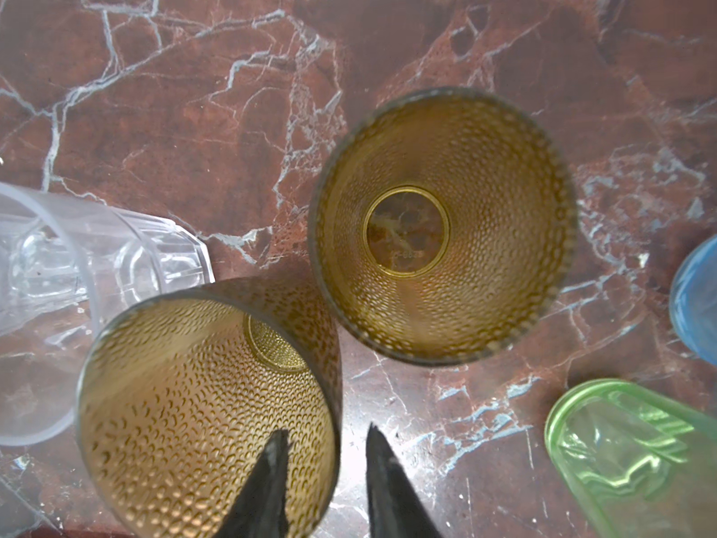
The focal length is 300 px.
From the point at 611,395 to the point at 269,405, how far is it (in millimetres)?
174

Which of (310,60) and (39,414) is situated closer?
(39,414)

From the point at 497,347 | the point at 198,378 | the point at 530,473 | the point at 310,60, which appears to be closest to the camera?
the point at 497,347

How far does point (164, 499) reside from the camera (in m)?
0.089

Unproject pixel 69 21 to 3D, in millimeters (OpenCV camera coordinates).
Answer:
(-170, -137, 160)

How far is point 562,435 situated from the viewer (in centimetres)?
17.2

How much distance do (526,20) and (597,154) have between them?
0.069 meters

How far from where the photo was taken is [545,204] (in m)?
0.098

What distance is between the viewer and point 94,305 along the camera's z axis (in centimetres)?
8.4

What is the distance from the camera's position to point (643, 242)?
166 mm

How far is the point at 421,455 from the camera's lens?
0.182m

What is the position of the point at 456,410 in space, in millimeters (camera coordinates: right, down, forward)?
(53, 75, 178)

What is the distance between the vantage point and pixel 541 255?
0.329 ft

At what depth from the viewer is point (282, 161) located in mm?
166

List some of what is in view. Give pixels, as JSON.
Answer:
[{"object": "amber glass", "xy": [206, 410]}]

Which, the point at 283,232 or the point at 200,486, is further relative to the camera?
the point at 283,232

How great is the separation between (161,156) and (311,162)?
90mm
